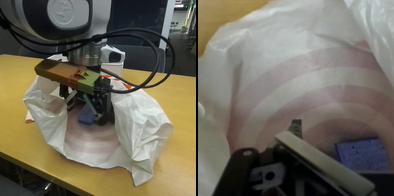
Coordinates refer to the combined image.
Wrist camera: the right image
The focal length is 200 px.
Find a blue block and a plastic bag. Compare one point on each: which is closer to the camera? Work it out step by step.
Blue block: pixel (363, 155), depth: about 23.8 cm
Plastic bag: pixel (317, 27), depth: about 20.0 cm
Compare the depths: 20.0 < 23.8
Closer to the camera: plastic bag
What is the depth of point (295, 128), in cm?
14.0
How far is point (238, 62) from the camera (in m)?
0.206
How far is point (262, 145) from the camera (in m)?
0.246
